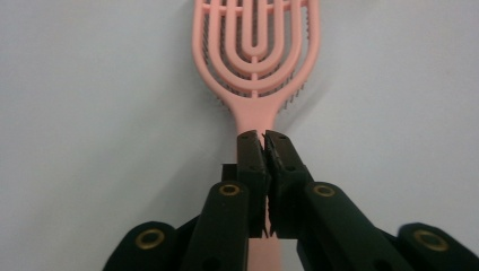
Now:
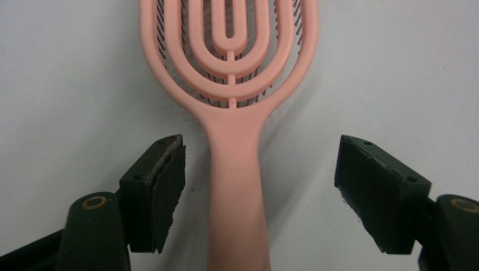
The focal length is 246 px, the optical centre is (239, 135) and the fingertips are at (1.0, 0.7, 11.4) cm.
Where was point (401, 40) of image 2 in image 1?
[406, 49]
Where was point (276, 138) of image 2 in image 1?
[291, 127]
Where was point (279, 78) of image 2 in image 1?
[291, 75]
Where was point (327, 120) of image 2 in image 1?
[334, 114]
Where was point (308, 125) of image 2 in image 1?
[319, 118]
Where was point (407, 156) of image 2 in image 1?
[408, 148]
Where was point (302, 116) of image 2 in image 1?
[313, 111]
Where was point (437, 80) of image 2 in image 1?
[440, 84]
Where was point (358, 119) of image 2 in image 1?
[363, 114]
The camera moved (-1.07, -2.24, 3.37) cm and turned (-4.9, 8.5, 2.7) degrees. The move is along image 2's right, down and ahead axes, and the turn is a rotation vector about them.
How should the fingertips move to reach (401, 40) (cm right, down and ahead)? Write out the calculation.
Same point in image 1: (406, 49)
Lens distortion: small
Corrected for the turn = (406, 49) rotated by (4.9, -8.5, -2.7) degrees = (357, 26)
Disparity in x = 357 - 401 = -44 px
Pixels from centre = 357 - 239 = 118 px
Depth = (focal length * move right - pixels from centre * move ahead) / disparity = (246 * (-1.07) - 118 * 3.37) / (-44) = (-263.22 - 397.66) / (-44) = -660.88 / (-44) = 15.0 cm
Right of the camera ~ 10.0 cm
Down from the camera ~ -5.9 cm
Offset = (right, down, depth) - fingertips = (10.0, -5.9, 15.0) - (1.0, 0.7, 11.4) = (9.0, -6.6, 3.6) cm
Between the fingers? no
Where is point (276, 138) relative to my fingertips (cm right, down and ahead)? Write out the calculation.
Same point in image 1: (291, 127)
Lens distortion: small
Corrected for the turn = (291, 127) rotated by (4.9, -8.5, -2.7) degrees = (253, 105)
Disparity in y = 105 - 138 = -33 px
Pixels from centre = 105 - 135 = -30 px
Depth = (focal length * move down - pixels from centre * move ahead) / disparity = (246 * (-2.24) - (-30) * 3.37) / (-33) = (-551.04 - (-101.1)) / (-33) = -449.94 / (-33) = 13.6 cm
Right of the camera = (x - centre x) * depth / focal length = (276 - 239) * 13.6 / 246 = 2.0 cm
Down from the camera = (y - centre y) * depth / focal length = (138 - 135) * 13.6 / 246 = 0.2 cm
Offset = (right, down, depth) - fingertips = (2.0, 0.2, 13.6) - (1.0, 0.7, 11.4) = (1.0, -0.5, 2.2) cm
Between the fingers? no
